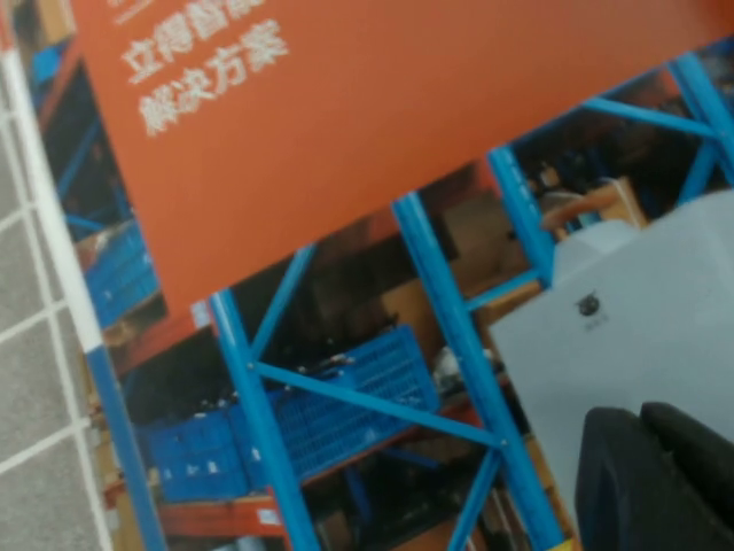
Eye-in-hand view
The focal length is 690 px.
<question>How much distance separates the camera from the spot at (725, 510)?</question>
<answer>The camera sees the spot at (725, 510) at a depth of 8.4 cm.</answer>
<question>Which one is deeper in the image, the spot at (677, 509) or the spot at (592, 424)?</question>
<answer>In terms of distance to the camera, between the spot at (592, 424) and the spot at (677, 509) the larger belongs to the spot at (592, 424).</answer>
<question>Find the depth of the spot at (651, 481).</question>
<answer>The range from the camera to the spot at (651, 481) is 8.6 cm.</answer>
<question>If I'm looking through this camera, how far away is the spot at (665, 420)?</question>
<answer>The depth at the spot at (665, 420) is 10.4 cm.</answer>
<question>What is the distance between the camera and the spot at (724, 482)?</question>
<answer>The distance from the camera to the spot at (724, 482) comes out to 8.6 cm.</answer>
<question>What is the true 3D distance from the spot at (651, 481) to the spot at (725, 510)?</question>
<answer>The spot at (651, 481) and the spot at (725, 510) are 0.9 cm apart.</answer>
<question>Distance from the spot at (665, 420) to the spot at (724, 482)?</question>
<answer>The vector from the spot at (724, 482) to the spot at (665, 420) has a length of 1.8 cm.</answer>
